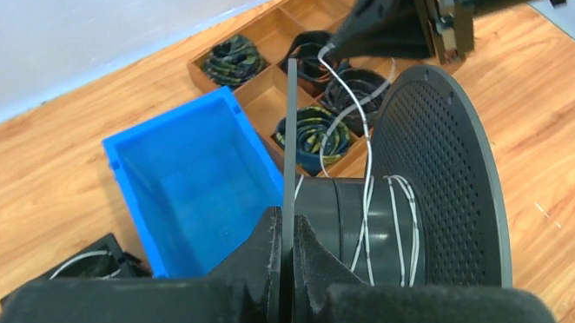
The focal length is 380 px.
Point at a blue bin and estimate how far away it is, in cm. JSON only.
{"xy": [200, 178], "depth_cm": 50.7}
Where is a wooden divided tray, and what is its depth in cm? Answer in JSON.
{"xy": [314, 9], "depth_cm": 64.1}
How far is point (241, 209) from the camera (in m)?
0.489
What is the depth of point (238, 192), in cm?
49.8
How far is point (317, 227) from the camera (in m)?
0.166
